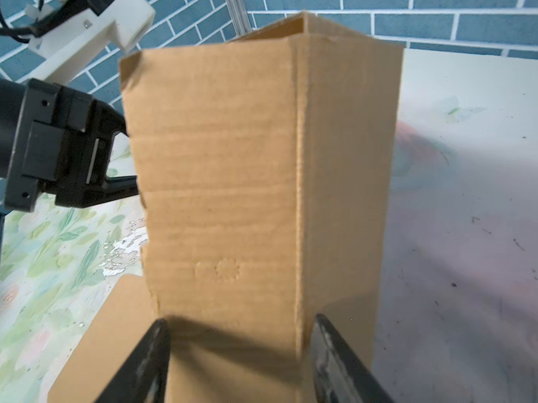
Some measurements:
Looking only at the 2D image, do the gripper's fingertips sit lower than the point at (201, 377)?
No.

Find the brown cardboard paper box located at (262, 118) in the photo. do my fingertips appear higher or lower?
The fingertips are lower in the photo.

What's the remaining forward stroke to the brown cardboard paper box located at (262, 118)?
Along the gripper's pointing direction, the brown cardboard paper box located at (262, 118) lies ahead of the fingertips by 0.3 in.

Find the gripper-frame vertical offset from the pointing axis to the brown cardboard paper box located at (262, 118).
The TCP, moving up or down in gripper coordinates to center on the brown cardboard paper box located at (262, 118), needs to go 2.7 in up.

